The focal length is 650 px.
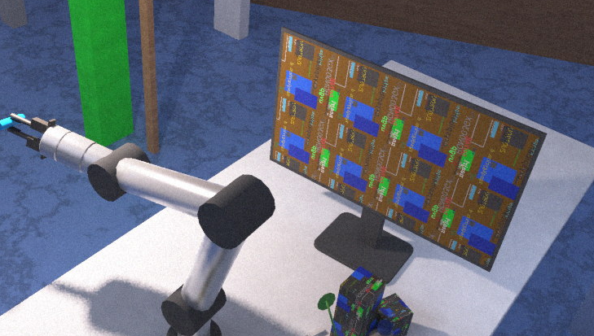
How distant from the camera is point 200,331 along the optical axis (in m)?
1.296

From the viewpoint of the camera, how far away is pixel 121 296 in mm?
1459

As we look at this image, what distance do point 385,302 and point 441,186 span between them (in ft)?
0.924

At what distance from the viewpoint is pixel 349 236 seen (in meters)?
1.668

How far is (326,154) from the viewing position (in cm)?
156.6

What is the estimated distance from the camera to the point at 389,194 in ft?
4.953

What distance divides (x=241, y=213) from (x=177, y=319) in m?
0.362

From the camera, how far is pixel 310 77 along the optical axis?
1.479 m

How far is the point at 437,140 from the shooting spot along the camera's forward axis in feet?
4.462

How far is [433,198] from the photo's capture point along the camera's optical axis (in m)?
1.439

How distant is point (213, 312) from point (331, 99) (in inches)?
21.36

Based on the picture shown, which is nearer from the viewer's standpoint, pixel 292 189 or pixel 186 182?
pixel 186 182

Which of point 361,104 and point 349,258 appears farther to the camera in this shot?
point 349,258

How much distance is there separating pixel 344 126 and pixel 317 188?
36.9 centimetres

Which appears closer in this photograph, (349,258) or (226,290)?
(226,290)

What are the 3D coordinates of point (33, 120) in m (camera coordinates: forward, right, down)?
(1.340, -0.544, -0.098)

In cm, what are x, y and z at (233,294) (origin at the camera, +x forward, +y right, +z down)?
(149.3, -14.7, 29.3)
